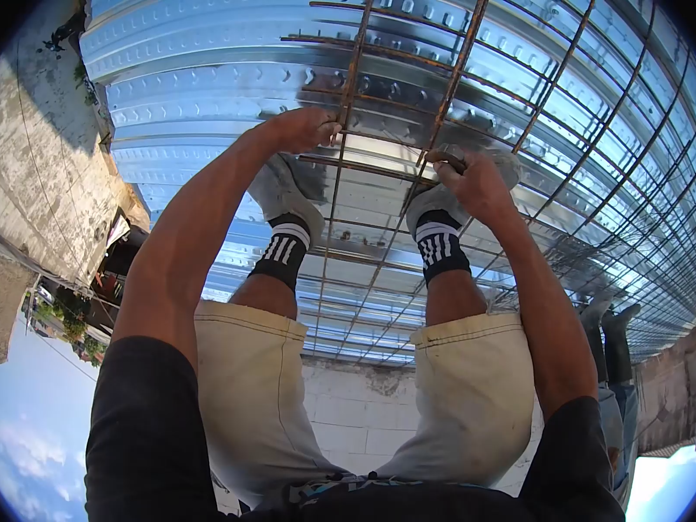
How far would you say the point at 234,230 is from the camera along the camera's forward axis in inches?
28.16

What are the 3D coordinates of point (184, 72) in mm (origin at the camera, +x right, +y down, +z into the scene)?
(-315, -372, 348)

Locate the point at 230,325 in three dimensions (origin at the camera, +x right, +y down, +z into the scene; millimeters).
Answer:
(-134, 72, 278)

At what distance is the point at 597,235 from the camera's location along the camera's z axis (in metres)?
0.654

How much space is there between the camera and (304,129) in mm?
324

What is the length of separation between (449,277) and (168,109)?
2.139ft

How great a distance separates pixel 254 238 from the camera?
2.343 ft

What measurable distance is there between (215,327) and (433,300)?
1.004 ft

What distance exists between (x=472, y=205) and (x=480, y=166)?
51 mm

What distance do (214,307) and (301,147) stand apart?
24.4 cm

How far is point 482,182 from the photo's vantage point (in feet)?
0.914

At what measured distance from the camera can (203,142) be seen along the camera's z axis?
45.8cm

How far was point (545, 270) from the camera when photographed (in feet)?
0.793

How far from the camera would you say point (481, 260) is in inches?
28.41

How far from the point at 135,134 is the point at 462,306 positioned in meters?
0.772

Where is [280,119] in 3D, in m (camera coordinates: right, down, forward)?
(-0.090, -0.191, 0.315)

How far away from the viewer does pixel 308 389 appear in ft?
5.529
